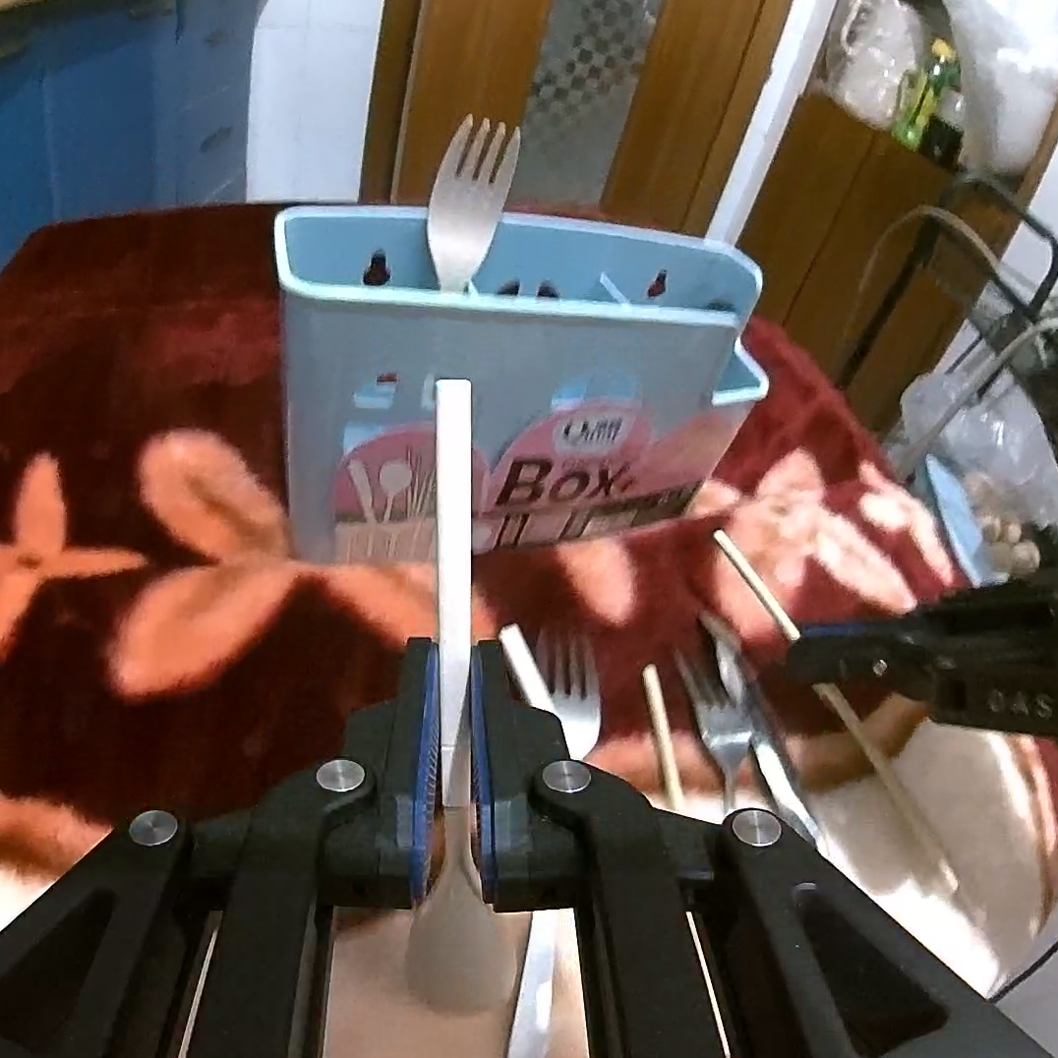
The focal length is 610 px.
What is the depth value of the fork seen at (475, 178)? Somewhere near 18.5 cm.
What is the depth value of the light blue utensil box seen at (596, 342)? Somewhere near 17.2 cm.
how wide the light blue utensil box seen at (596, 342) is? My estimate is 12.7 cm.
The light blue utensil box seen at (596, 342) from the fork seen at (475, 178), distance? They're about 7.3 cm apart.
